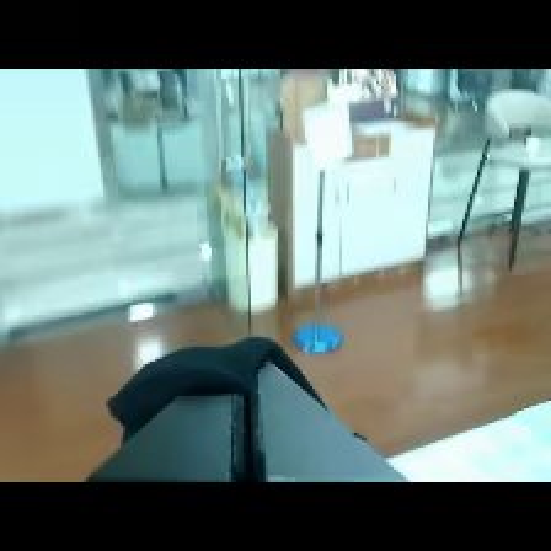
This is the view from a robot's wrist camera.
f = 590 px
[INFO] point 463,225 camera depth: 12.7ft
[INFO] Euclidean distance point 463,225 to point 62,380: 8.9ft
[INFO] 3D dist point 490,156 to point 143,318: 8.0ft
[INFO] deeper of point 62,380 and point 490,156: point 490,156
